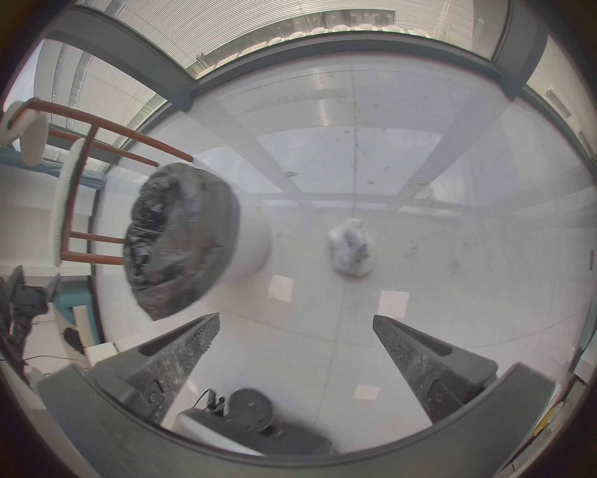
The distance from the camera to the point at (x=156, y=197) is 0.212m.
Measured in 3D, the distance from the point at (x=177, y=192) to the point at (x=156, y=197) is 0.069m.
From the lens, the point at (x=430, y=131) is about 0.288m away.
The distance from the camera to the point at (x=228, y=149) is 0.471m.
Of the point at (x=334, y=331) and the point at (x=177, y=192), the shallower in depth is the point at (x=177, y=192).
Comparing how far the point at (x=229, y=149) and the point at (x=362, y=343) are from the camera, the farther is the point at (x=229, y=149).
